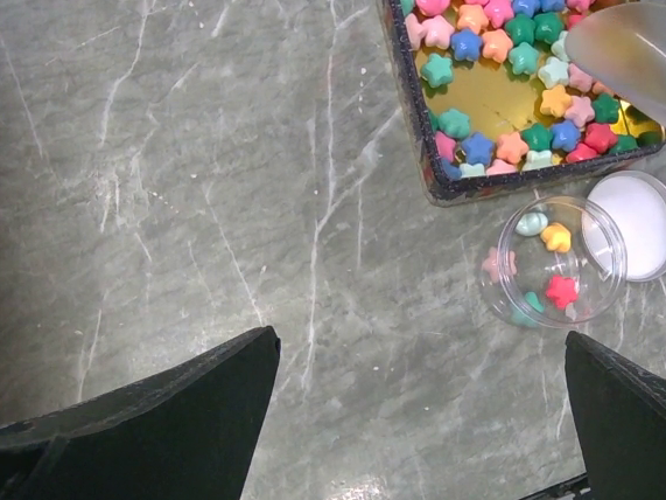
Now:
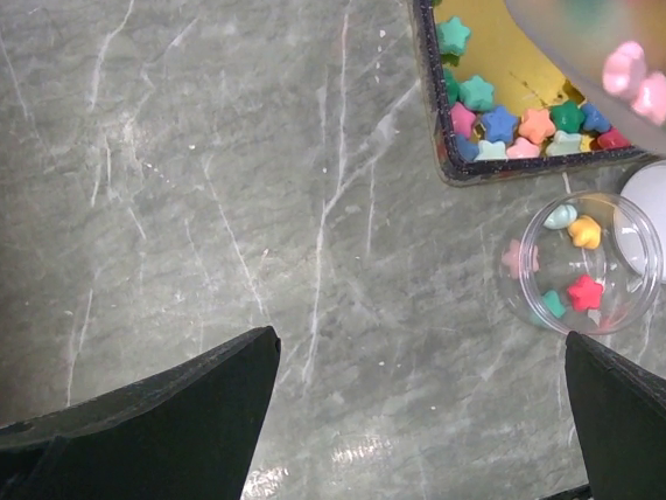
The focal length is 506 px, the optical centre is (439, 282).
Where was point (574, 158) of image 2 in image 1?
[547, 171]
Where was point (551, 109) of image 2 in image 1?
[521, 132]
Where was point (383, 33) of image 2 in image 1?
[364, 70]
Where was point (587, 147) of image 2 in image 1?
[557, 162]
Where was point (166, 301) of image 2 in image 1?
[171, 318]
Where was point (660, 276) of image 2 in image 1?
[628, 274]
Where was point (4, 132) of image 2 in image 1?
[20, 169]
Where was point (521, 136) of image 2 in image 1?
[499, 158]
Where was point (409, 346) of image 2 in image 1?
[401, 350]
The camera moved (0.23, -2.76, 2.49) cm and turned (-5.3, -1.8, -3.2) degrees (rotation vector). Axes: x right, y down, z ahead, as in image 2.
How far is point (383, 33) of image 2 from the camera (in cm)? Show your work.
Match in image 1: (364, 70)
Lens distortion: small
Corrected for the turn = (364, 70) rotated by (5.3, 1.8, 3.2) degrees = (391, 10)
Shift in y = 10 − 33 = -23 px
Pixels from centre = 10 − 282 = -272 px
Depth = (focal length × move down − pixels from centre × move ahead) ÷ shift = (506 × (-2.76) − (-272) × 2.49) ÷ (-23) = (-1396.56 − (-677.28)) ÷ (-23) = -719.28 ÷ (-23) = 31.3 cm
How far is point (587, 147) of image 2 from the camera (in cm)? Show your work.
Match in image 1: (557, 162)
Lens distortion: small
Corrected for the turn = (557, 162) rotated by (5.3, 1.8, 3.2) degrees = (585, 118)
Shift in y = 118 − 147 = -29 px
Pixels from centre = 118 − 282 = -164 px
Depth = (focal length × move down − pixels from centre × move ahead) ÷ shift = (506 × (-2.76) − (-164) × 2.49) ÷ (-29) = (-1396.56 − (-408.36)) ÷ (-29) = -988.2 ÷ (-29) = 34.1 cm
